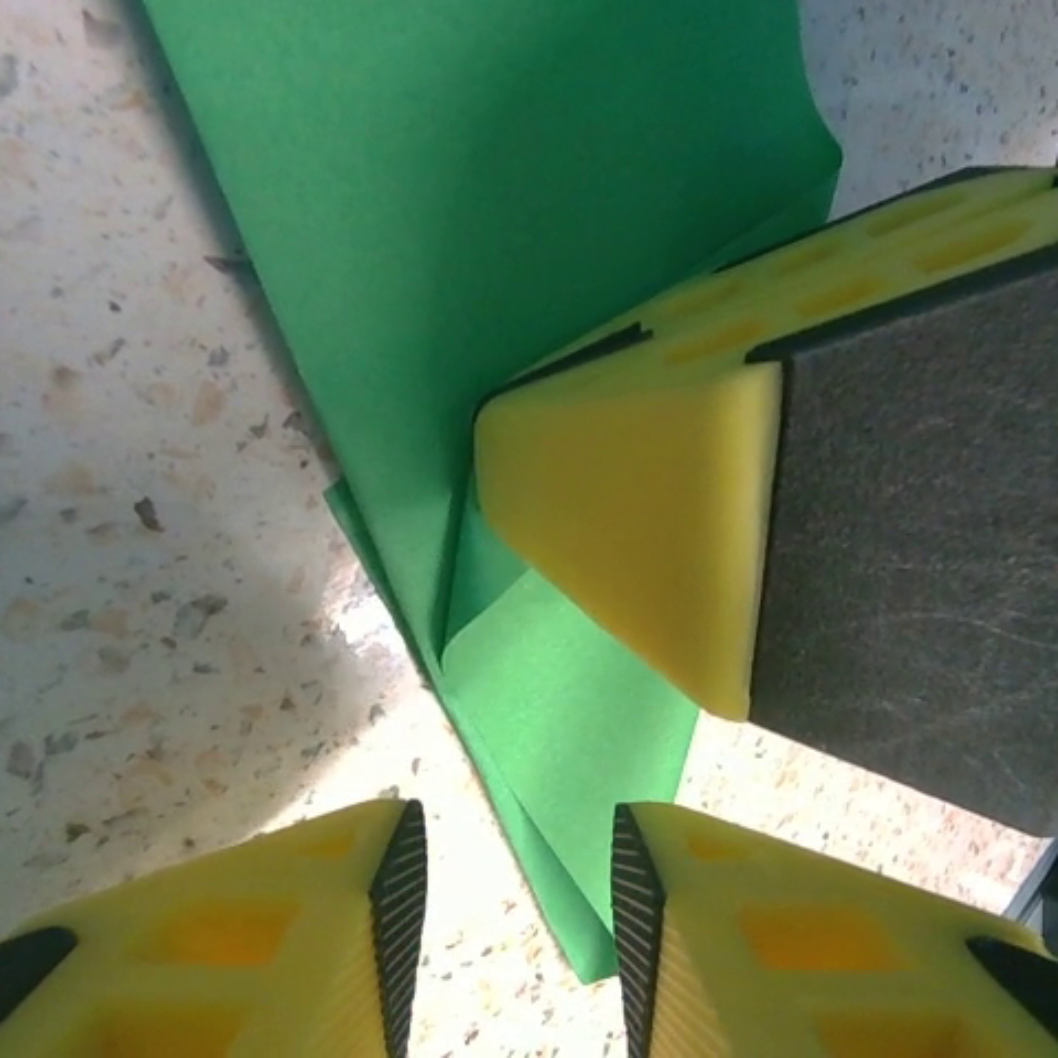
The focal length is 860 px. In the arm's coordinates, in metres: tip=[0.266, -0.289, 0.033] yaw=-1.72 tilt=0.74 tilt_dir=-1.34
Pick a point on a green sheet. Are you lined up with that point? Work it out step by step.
Green sheet: at (459, 181)
Going straight down, the gripper lands at: (404, 765)
Error right in the picture: about 0.008 m
Error up in the picture: about 0.071 m
Picture right, in the arm's axes = (cos(yaw), sin(yaw)) = (cos(-1.72), sin(-1.72)) = (-0.149, -0.989)
Picture up, in the arm's axes = (-sin(yaw), cos(yaw)) = (0.989, -0.149)
Move = error right * picture right + error up * picture up = 0.008 * (-0.149, -0.989) + 0.071 * (0.989, -0.149) = (0.069, -0.018) m
New position = tip + move = (0.266, -0.289) + (0.069, -0.018) = (0.335, -0.307) m
Distance to move = sqrt(0.069^2 + (-0.018)^2) = 0.071 m
Lined up (within 0.02 m)? 0.071 >= 0.02, so no
